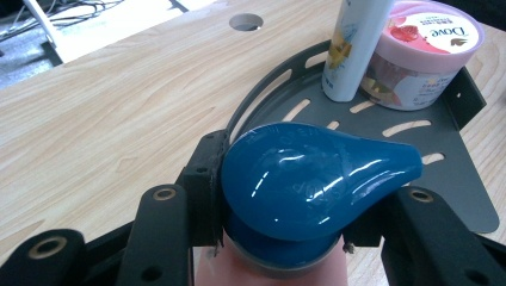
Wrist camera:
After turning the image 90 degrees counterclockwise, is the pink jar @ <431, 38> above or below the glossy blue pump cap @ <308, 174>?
above
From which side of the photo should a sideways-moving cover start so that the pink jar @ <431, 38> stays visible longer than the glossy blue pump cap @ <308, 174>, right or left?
left
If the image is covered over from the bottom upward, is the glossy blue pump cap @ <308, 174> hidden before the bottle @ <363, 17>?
yes
